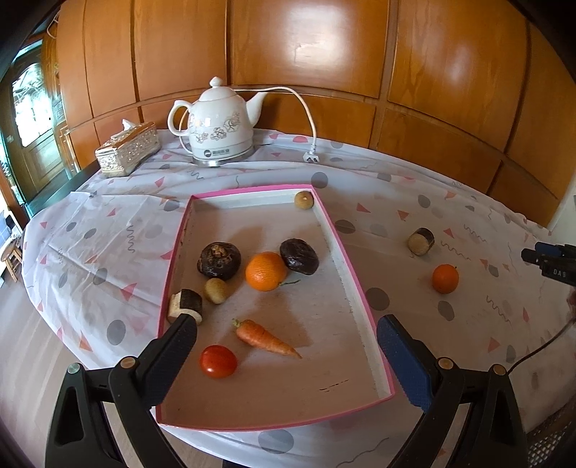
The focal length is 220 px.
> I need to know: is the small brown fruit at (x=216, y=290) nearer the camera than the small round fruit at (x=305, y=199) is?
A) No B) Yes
B
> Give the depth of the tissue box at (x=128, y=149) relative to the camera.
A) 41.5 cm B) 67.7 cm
A
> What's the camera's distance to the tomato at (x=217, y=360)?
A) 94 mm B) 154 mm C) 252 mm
B
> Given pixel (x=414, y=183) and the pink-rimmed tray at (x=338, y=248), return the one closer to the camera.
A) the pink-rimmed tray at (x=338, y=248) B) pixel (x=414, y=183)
A
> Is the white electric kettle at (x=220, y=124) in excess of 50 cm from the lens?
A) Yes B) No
B
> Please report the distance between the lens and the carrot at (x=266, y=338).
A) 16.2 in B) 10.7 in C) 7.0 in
C
